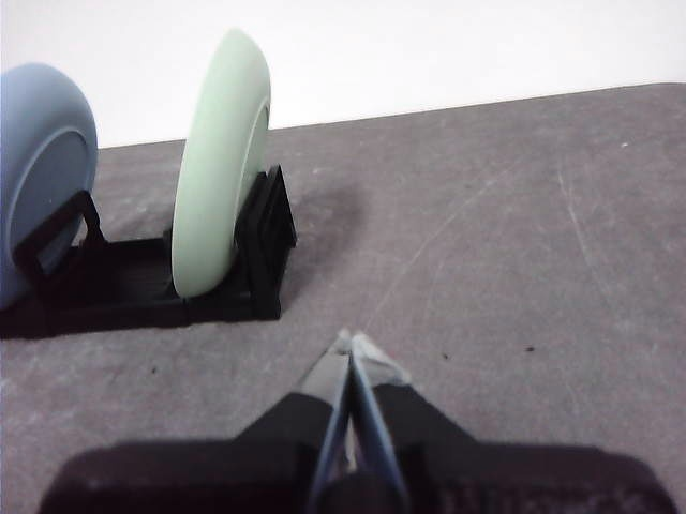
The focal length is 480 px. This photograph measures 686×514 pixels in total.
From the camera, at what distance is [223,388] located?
12.36 inches

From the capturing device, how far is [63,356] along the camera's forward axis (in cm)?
36.1

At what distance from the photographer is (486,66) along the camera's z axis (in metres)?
0.717

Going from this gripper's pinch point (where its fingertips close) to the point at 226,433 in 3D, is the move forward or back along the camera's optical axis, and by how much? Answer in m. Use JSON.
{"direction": "forward", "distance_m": 0.150}

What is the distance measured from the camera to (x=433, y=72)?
0.723 meters

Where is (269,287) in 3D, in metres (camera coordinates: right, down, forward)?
(-0.060, 0.024, 0.355)

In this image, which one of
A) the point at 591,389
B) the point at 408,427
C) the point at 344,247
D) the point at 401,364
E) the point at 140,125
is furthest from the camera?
the point at 140,125

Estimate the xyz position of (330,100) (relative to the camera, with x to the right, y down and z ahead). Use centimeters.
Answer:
(-3.2, -24.1, 75.0)

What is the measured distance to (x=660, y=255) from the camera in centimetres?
37.2

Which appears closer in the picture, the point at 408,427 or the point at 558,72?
the point at 408,427

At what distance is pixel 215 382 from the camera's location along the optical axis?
0.319 m

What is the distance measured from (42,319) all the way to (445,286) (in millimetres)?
311

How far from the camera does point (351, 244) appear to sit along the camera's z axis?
0.444 meters

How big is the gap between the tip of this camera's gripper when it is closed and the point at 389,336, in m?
0.205

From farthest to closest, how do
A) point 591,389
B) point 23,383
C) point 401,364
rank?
1. point 23,383
2. point 401,364
3. point 591,389

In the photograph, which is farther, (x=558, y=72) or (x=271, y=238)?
(x=558, y=72)

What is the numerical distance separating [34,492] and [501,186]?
1.485 feet

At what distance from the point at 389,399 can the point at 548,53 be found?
0.743 metres

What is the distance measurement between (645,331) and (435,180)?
28.1 cm

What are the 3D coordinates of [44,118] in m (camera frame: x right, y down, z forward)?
(-0.211, -0.095, 0.333)

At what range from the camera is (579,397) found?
27.3cm

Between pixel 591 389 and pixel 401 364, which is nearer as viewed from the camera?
pixel 591 389

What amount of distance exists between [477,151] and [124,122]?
1.825 feet

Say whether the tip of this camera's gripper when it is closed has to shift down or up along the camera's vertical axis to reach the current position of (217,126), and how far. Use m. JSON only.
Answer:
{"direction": "up", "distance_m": 0.100}

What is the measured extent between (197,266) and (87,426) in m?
0.119

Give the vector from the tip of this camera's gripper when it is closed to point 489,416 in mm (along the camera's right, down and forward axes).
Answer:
(77, 64, 136)

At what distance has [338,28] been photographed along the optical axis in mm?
695
